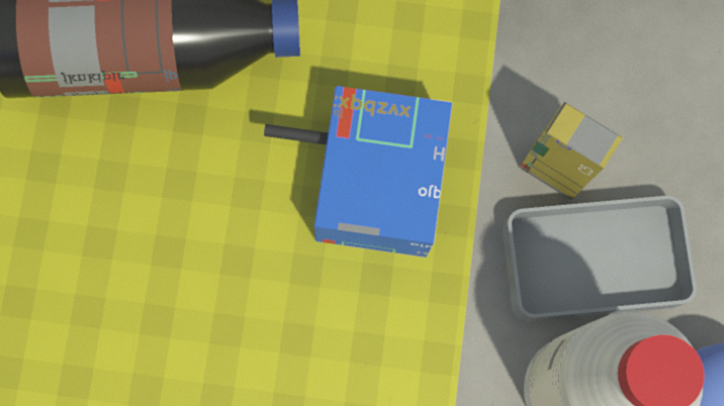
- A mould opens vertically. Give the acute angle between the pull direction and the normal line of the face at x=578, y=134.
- 0 degrees.
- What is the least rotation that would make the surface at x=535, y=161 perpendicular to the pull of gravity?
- 90 degrees.
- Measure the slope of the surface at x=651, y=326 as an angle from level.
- 60 degrees.
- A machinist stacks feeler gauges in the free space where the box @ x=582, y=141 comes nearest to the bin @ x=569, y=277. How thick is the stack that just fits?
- 0.6 centimeters.
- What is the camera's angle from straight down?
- 13 degrees.
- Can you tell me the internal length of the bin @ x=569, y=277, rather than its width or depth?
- 8.7 centimeters.
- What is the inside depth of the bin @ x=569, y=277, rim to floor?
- 1.7 centimeters.
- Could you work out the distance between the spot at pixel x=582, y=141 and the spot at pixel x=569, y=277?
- 8.7 centimeters.
